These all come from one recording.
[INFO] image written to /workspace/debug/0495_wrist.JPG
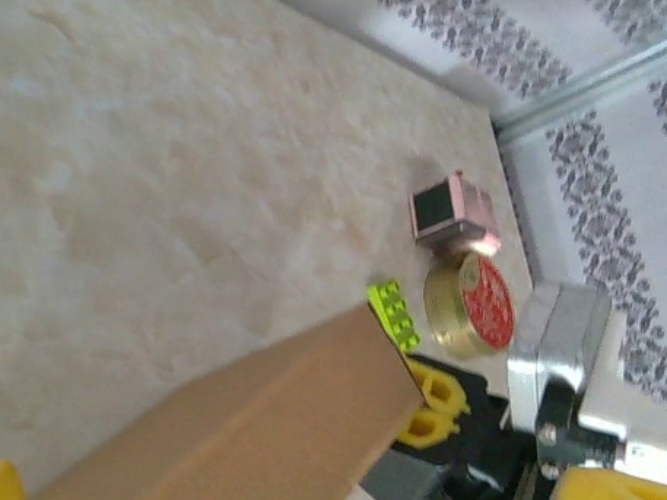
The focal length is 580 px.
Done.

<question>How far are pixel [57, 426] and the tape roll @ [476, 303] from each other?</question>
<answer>Pixel [57, 426] and the tape roll @ [476, 303] sit about 38.0 centimetres from each other.</answer>
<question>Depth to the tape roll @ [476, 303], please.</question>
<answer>The range from the camera to the tape roll @ [476, 303] is 53.7 centimetres.</answer>
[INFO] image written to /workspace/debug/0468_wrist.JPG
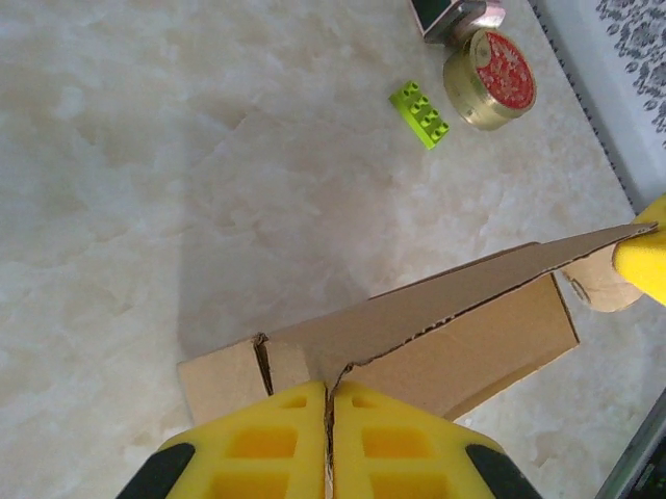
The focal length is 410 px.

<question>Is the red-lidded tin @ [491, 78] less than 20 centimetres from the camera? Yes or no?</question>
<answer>No</answer>
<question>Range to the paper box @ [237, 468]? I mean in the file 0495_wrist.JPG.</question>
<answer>The range from the camera to the paper box @ [237, 468] is 16.3 centimetres.</answer>
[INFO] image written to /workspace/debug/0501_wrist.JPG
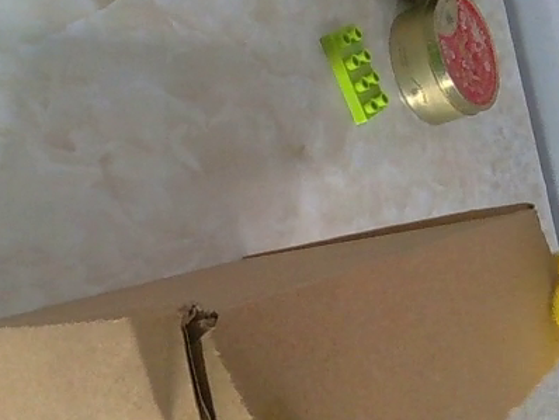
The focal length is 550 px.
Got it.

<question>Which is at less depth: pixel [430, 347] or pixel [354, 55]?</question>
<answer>Between pixel [430, 347] and pixel [354, 55], the one closer to the camera is pixel [430, 347].</answer>
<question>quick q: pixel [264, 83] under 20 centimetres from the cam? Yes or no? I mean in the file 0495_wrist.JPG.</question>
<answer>No</answer>
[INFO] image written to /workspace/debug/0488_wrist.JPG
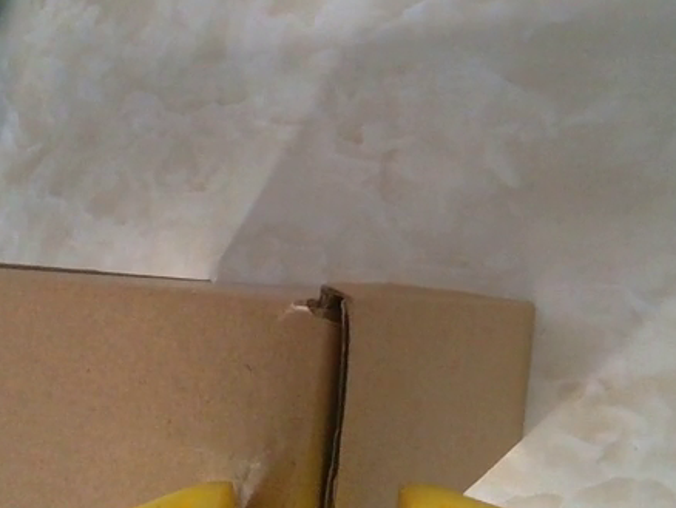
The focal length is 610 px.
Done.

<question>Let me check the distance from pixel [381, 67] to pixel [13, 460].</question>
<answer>The actual distance between pixel [381, 67] and pixel [13, 460] is close to 21.1 centimetres.</answer>
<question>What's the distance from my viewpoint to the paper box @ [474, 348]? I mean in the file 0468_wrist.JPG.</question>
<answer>The z-distance from the camera to the paper box @ [474, 348] is 15.8 centimetres.</answer>
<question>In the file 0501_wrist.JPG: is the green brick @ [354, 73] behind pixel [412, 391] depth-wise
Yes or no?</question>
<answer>Yes</answer>
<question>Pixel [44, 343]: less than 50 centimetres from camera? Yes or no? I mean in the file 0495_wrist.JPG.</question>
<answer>Yes</answer>
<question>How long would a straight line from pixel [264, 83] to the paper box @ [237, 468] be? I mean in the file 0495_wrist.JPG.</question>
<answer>The estimated distance from the paper box @ [237, 468] to pixel [264, 83] is 37.4 centimetres.</answer>
